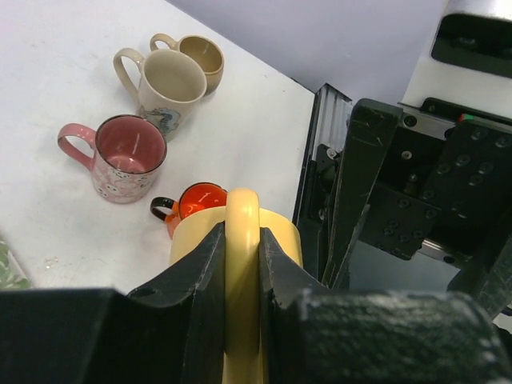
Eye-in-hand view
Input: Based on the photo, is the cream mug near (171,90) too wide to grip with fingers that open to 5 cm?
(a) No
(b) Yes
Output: b
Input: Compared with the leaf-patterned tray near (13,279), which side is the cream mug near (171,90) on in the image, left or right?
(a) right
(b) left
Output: a
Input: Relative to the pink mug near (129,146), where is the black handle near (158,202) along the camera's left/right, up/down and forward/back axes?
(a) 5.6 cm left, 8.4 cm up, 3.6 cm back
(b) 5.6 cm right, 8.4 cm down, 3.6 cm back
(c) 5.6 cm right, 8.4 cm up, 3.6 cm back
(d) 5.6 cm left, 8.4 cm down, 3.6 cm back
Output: b
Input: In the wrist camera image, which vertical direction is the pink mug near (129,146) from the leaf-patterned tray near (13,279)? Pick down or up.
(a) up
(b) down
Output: a
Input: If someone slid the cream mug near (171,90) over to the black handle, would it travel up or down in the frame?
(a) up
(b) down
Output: b
